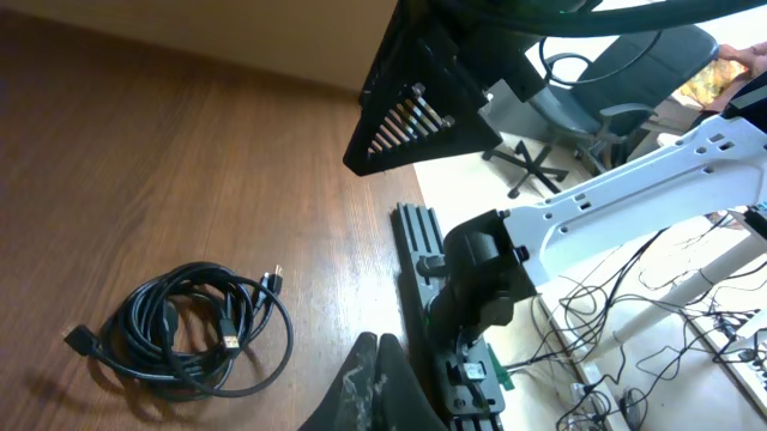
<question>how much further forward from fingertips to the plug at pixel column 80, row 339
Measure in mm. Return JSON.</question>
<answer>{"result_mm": 157}</answer>
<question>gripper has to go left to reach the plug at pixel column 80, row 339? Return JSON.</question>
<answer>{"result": true}</answer>
